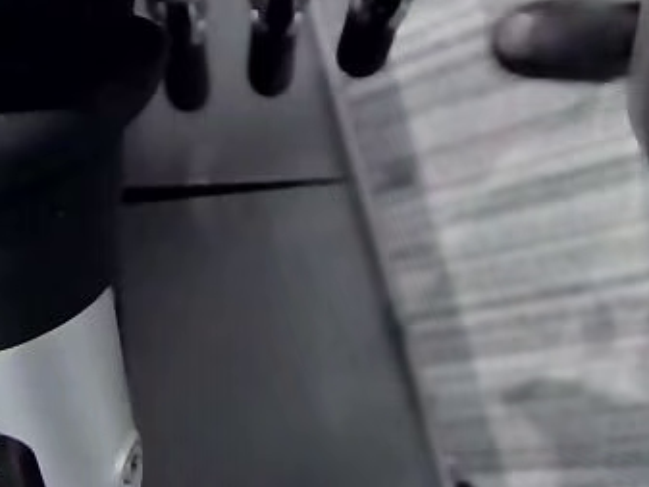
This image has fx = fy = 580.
Q1. Work out which of pixel [51, 412] and pixel [495, 179] is closer to the camera. Answer in a sentence.
A1. Pixel [51, 412] is closest.

Q2. Between pixel [422, 291] and pixel [534, 43], what's the distance (mm)? Tell me briefly.
A2. About 266 millimeters, straight-line.

Q3. Under 900 millimeters from the camera, pixel [443, 66]?
A3. yes

Q4. Could you check if pixel [422, 291] is closer to the camera than 1000 millimeters?
A4. yes

Q5. So how far away from us is pixel [605, 435] in this picture (mm)? Answer in a sentence.
A5. I'd estimate 604 millimeters.

Q6. Pixel [490, 453] — depth (mm)? Answer in a sentence.
A6. It's 642 millimeters away.

